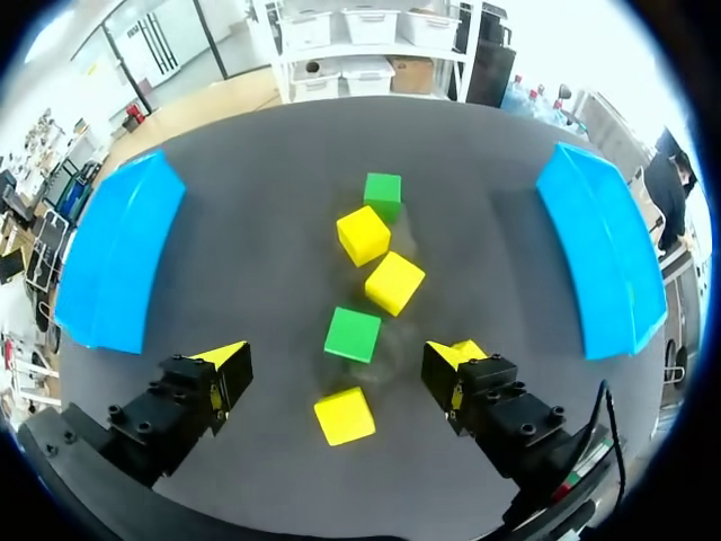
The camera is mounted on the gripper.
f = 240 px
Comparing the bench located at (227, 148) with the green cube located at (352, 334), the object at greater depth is the bench.
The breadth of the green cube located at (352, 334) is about 2.9 cm.
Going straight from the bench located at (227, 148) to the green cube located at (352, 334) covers 30.3 cm.
